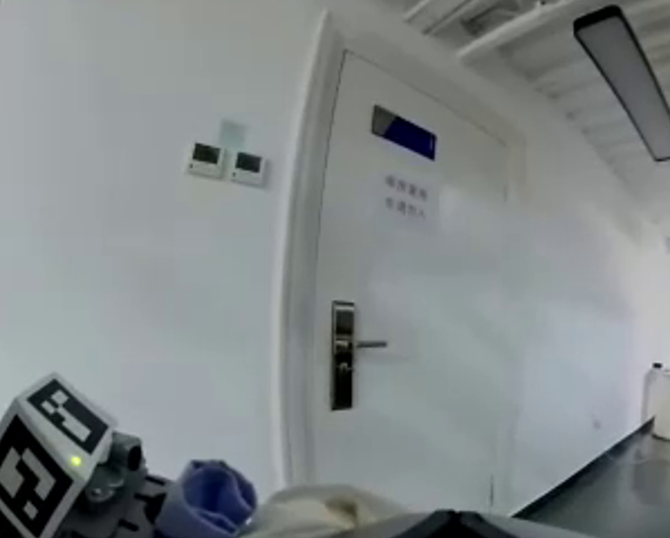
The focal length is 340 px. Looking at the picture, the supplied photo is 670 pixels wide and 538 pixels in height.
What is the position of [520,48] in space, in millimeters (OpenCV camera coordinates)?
(847, -1218, 1500)

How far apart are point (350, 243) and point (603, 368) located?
2.17 metres

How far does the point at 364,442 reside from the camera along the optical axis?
3.304 ft

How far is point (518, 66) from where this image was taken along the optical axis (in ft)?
5.33

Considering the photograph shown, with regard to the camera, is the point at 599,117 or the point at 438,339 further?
the point at 599,117

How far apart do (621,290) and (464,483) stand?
2187mm

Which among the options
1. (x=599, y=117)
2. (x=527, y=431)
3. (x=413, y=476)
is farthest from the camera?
(x=599, y=117)

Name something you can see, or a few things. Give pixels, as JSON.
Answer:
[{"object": "blue cloth", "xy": [209, 489]}]

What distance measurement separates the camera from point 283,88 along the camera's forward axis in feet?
3.43

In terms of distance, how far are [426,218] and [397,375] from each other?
0.58 meters

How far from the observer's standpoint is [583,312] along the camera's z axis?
1730mm

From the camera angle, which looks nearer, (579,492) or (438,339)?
(438,339)

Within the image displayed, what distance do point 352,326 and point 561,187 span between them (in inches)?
62.36

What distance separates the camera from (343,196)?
109.9 centimetres

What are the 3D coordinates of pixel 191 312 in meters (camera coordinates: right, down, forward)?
(-0.360, 0.097, 0.871)

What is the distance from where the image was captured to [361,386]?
1034 mm

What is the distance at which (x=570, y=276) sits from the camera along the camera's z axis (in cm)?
168.4

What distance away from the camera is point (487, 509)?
46.83 inches
